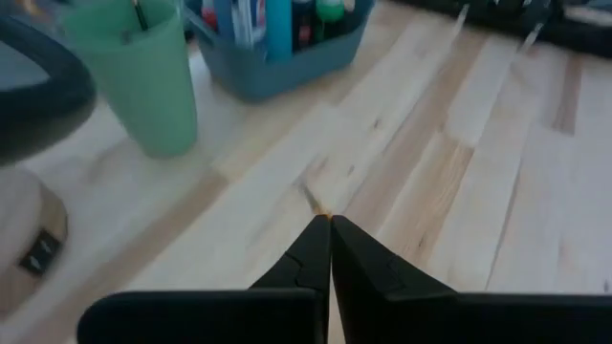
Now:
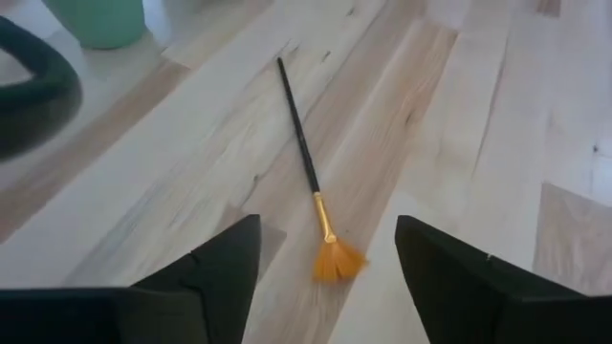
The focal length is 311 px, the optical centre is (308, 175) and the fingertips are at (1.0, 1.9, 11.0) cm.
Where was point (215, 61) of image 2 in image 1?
[253, 174]
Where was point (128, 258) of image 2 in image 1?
out of view
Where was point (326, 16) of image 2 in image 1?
[353, 128]
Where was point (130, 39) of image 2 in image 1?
[183, 148]
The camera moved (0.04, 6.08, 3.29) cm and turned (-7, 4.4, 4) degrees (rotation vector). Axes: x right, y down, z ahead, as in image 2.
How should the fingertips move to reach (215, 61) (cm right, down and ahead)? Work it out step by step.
Same point in image 1: (253, 174)
Lens distortion: small
Corrected for the turn = (253, 174) rotated by (7, -4.4, -4) degrees = (226, 140)
Parallax in y = 140 - 61 = 79 px
Pixels from centre = 140 - 175 = -35 px
Depth = (focal length * move down - pixels from centre * move ahead) / parallax = (311 * 6.08 - (-35) * 3.29) / 79 = (1890.88 - (-115.15)) / 79 = 2006.03 / 79 = 25.4 cm
Right of the camera = (x - centre x) * depth / focal length = (215 - 308) * 25.4 / 311 = -7.6 cm
Down from the camera = (y - centre y) * depth / focal length = (61 - 175) * 25.4 / 311 = -9.3 cm
Offset = (right, down, depth) - fingertips = (-7.6, -9.3, 25.4) - (1.0, 1.9, 11.0) = (-8.6, -11.2, 14.4) cm
Would the fingertips close on that exact spot? no
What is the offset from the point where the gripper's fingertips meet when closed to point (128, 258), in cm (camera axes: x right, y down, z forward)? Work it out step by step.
Same point in image 1: out of view, so can't triangulate
Depth by eye: about 16.5 cm
Right of the camera = (x - centre x) * depth / focal length = (128 - 308) * 16.5 / 311 = -9.5 cm
Down from the camera = (y - centre y) * depth / focal length = (258 - 175) * 16.5 / 311 = 4.4 cm
Offset = (right, down, depth) - fingertips = (-9.5, 4.4, 16.5) - (1.0, 1.9, 11.0) = (-10.5, 2.5, 5.5) cm
Would the fingertips close on that exact spot? no
